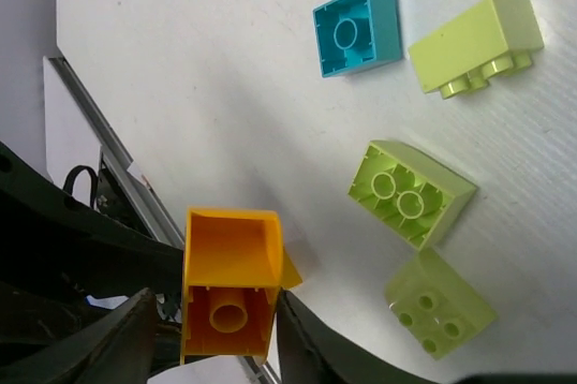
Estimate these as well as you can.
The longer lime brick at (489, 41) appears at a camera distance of 0.14 m.
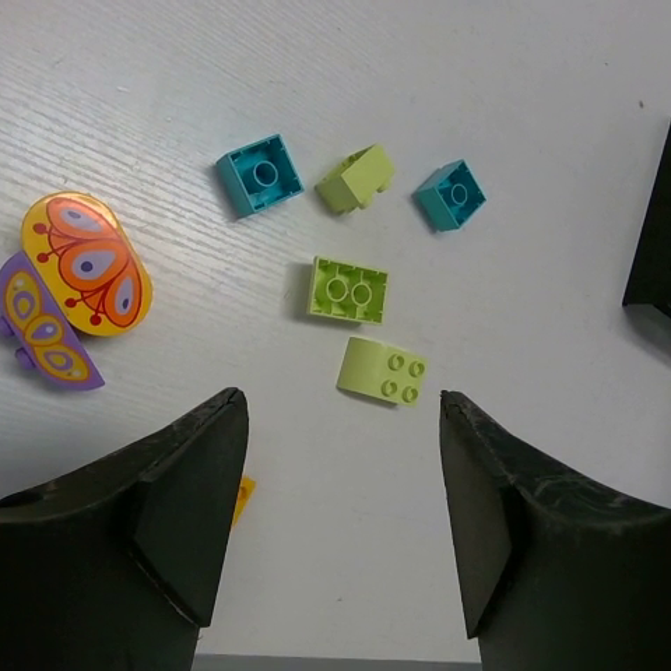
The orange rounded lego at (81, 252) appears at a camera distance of 0.23 m.
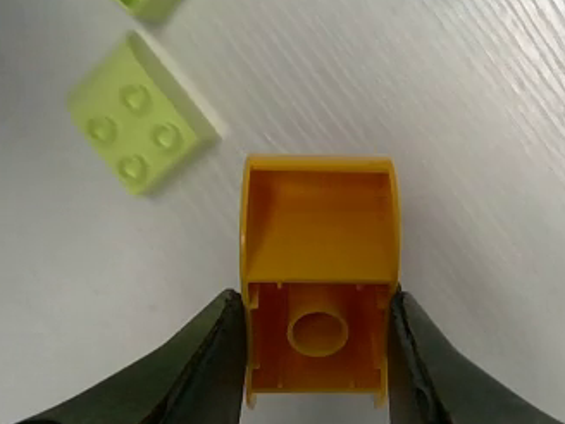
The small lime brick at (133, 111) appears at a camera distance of 0.22 m.
